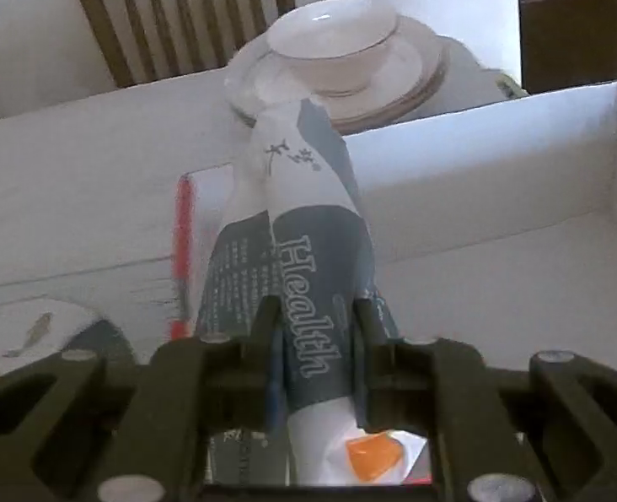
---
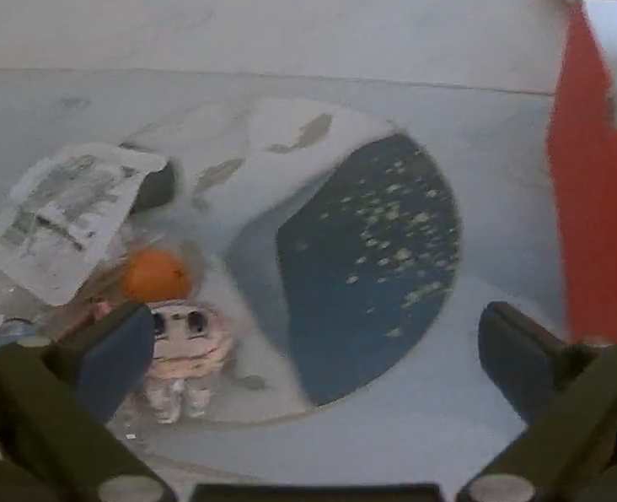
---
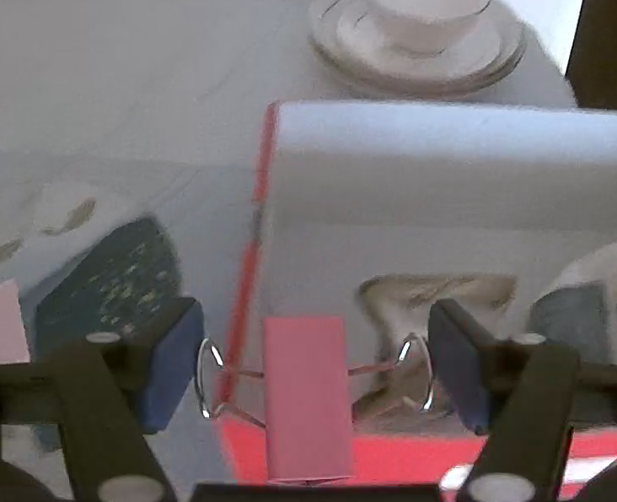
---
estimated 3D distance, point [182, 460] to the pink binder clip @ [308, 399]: 20.8 cm
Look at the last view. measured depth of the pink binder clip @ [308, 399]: 16.3 cm
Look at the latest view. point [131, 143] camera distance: 51.4 cm
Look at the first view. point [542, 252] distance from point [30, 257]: 41.1 cm
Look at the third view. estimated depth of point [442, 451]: 24.3 cm
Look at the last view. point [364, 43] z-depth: 54.0 cm
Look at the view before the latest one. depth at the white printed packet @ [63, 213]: 30.4 cm
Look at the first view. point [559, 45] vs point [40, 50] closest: Point [40, 50]
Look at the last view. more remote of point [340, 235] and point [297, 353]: Point [340, 235]
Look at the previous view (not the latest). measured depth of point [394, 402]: 28.7 cm
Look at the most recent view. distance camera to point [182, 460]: 34.1 cm
